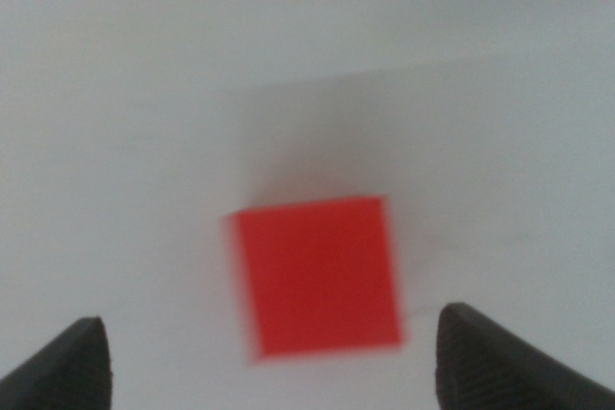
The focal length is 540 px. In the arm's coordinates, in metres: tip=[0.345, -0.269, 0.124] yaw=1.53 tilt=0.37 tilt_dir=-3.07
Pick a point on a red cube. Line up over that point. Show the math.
Red cube: at (315, 248)
Spot straight below the gripper: (288, 299)
Offset right in the picture ≈ 0.009 m
Offset up in the picture ≈ 0.016 m
Picture right, in the arm's axes = (cos(yaw), sin(yaw)) = (cos(1.53), sin(1.53)) = (0.041, 0.999)
Picture up, in the arm's axes = (-sin(yaw), cos(yaw)) = (-0.999, 0.041)
Move = offset right × picture right + offset up × picture up = 0.009 × (0.041, 0.999) + 0.016 × (-0.999, 0.041) = (-0.016, 0.010) m
Target = tip + move = (0.345, -0.269) + (-0.016, 0.010) = (0.329, -0.259) m
Length of the move = √((-0.016)² + 0.010²) = 0.019 m
Lined up to begin with (within 0.02 m)? 0.019 < 0.02, so yes
